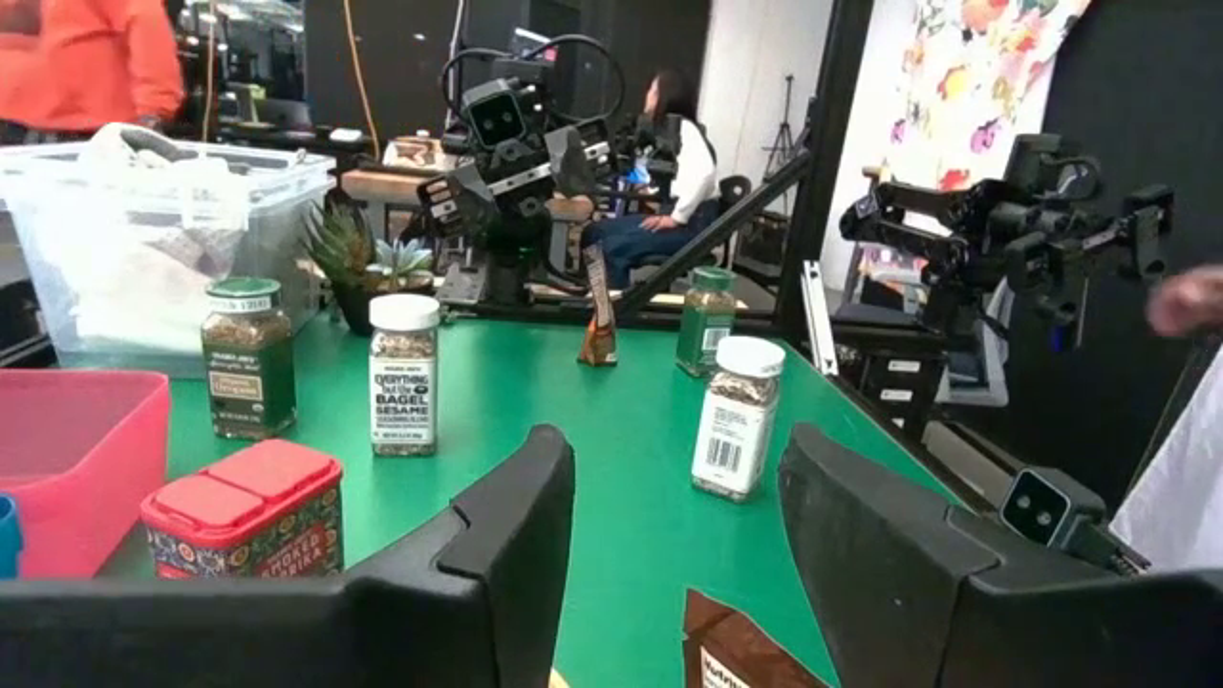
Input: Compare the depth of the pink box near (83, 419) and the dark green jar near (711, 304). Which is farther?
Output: dark green jar
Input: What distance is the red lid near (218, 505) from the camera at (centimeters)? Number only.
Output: 24.5
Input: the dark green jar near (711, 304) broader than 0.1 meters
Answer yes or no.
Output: No.
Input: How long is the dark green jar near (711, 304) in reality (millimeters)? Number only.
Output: 115
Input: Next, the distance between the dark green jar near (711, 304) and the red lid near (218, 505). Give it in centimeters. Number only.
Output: 48.9
